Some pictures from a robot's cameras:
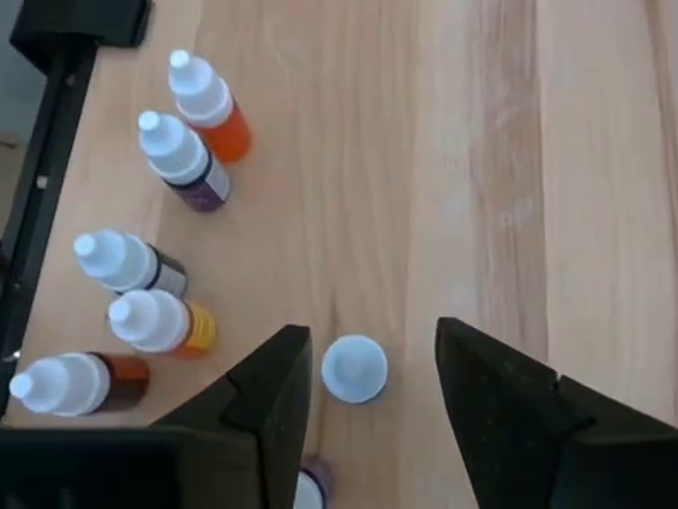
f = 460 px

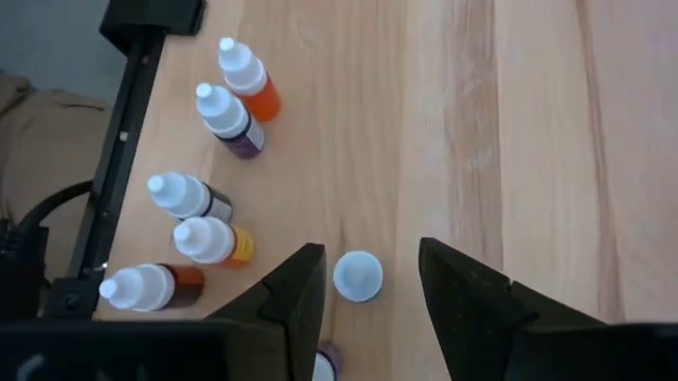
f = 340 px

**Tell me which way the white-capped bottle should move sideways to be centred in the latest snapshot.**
Right.

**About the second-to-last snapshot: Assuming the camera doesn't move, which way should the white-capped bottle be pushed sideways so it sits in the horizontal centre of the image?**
Right.

